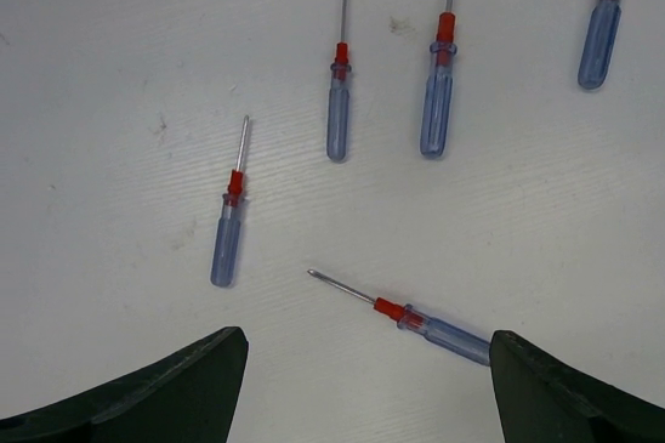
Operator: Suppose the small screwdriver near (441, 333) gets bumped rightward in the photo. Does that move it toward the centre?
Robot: no
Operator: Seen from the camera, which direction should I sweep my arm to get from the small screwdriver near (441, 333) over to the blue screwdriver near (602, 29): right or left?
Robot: right
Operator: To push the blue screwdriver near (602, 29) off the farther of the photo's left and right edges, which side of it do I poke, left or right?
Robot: right
